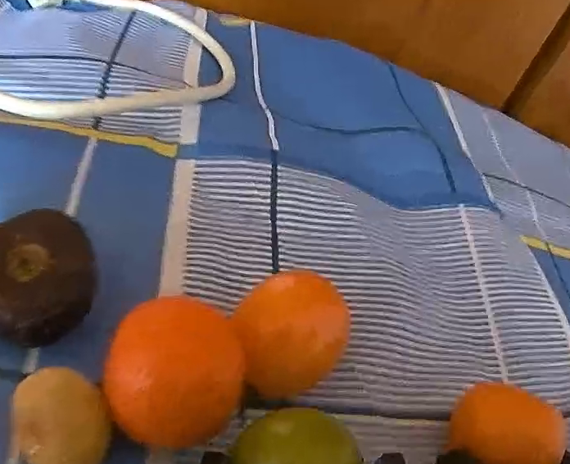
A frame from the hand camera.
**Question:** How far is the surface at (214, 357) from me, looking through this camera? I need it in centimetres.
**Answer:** Close to 11.4 centimetres.

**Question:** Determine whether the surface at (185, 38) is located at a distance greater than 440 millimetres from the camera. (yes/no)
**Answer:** no

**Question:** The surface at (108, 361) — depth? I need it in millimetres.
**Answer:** The depth is 111 millimetres.

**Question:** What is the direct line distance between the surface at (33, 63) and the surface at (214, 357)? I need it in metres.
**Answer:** approx 0.171 metres

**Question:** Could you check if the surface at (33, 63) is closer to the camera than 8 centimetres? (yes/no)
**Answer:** no

